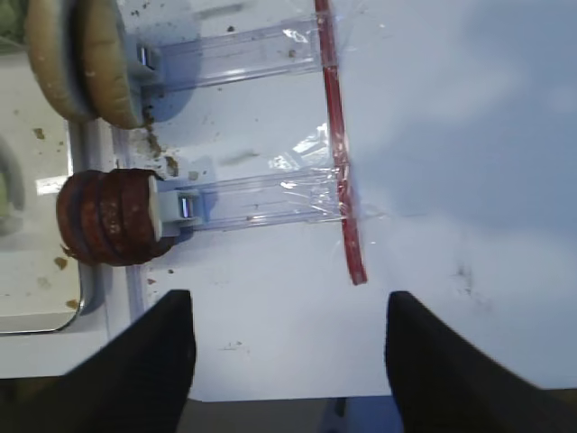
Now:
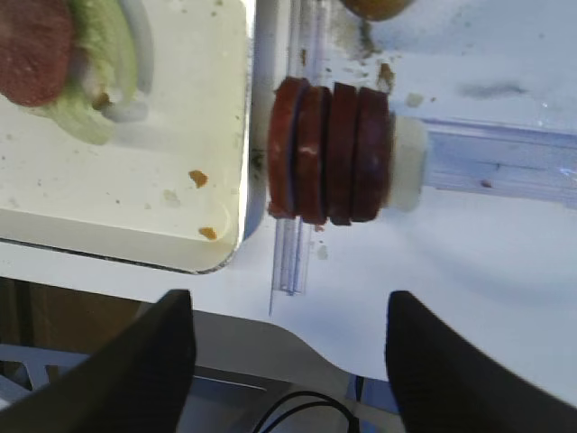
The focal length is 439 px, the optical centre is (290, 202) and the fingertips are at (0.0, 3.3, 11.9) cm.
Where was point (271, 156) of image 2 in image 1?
[62, 222]
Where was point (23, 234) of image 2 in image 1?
out of view
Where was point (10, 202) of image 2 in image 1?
out of view
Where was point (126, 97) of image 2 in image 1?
[5, 216]
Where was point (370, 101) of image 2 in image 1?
[135, 173]
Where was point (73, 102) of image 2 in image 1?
out of view
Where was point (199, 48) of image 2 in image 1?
[51, 173]
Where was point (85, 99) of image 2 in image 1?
out of view
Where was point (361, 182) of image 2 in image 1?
[129, 223]
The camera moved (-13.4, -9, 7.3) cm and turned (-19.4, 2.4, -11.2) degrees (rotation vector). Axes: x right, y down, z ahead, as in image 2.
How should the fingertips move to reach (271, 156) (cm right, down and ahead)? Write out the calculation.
Same point in image 1: (62, 222)
Lens distortion: small
Without the rotation = (62, 222) rotated by (19.4, -2.4, 11.2) degrees = (39, 17)
Parallax in x = 39 - 271 = -232 px
Pixels from centre = 39 - 290 = -251 px
Depth = (focal length * move right - pixels from centre * move ahead) / parallax = (439 * (-13.4) - (-251) * 7.3) / (-232) = (-5882.6 - (-1832.3)) / (-232) = -4050.3 / (-232) = 17.5 cm
Right of the camera = (x - centre x) * depth / focal length = (271 - 290) * 17.5 / 439 = -0.8 cm
Down from the camera = (y - centre y) * depth / focal length = (156 - 202) * 17.5 / 439 = -1.8 cm
Offset = (right, down, depth) - fingertips = (-0.8, -1.8, 17.5) - (0.0, 3.3, 11.9) = (-0.8, -5.1, 5.6) cm
Between the fingers? no
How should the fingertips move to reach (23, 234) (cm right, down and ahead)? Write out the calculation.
Same point in image 1: out of view, so can't triangulate
Depth by eye ~ 26.1 cm
Right of the camera ~ -15.7 cm
Down from the camera ~ 1.9 cm
Offset = (right, down, depth) - fingertips = (-15.7, 1.9, 26.1) - (0.0, 3.3, 11.9) = (-15.7, -1.4, 14.2) cm
Between the fingers? no
